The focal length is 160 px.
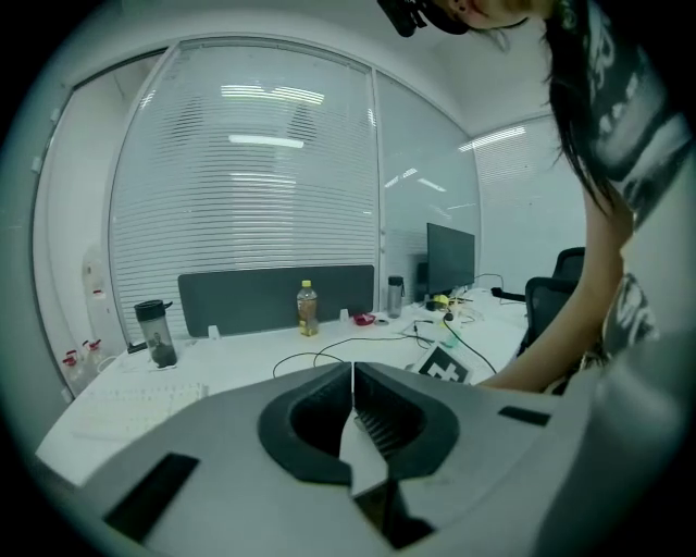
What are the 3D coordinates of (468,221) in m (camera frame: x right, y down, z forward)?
(1.063, -0.519, 1.245)

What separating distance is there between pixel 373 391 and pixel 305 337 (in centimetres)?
55.1

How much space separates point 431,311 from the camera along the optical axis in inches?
30.78

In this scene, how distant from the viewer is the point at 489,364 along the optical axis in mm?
355

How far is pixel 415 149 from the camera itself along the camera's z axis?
2.866ft

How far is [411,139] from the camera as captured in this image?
33.43 inches

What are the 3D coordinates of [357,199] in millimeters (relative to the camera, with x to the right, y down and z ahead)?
(34, -378, 734)

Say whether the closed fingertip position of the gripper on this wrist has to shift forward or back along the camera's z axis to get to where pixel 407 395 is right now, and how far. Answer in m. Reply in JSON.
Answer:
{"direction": "back", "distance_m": 0.048}

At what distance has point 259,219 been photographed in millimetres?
561

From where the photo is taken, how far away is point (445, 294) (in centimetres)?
99.7

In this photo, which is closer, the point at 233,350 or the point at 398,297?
the point at 233,350

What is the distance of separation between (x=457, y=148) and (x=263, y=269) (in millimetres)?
1849

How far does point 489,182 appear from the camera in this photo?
3.932ft

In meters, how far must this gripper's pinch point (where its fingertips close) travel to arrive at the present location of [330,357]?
0.409

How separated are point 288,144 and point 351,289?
0.706 m

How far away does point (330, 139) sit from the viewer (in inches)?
24.88

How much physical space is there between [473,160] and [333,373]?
2.218 metres

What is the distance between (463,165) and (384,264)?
1372mm

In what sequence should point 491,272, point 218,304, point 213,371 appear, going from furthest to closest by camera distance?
point 491,272 > point 218,304 > point 213,371

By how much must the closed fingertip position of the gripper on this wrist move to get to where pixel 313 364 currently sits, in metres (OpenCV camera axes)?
(-0.111, 0.192, 0.319)

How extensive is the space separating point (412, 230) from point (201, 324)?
3.683ft

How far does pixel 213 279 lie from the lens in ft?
1.587

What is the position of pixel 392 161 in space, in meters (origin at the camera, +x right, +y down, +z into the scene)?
(0.237, -0.664, 0.794)

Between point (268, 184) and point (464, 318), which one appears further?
point (464, 318)

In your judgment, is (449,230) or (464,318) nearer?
(464,318)

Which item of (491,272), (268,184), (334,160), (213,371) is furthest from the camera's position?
(491,272)

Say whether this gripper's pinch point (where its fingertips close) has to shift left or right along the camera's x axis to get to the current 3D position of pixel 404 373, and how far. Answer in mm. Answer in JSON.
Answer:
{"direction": "right", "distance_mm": 24}
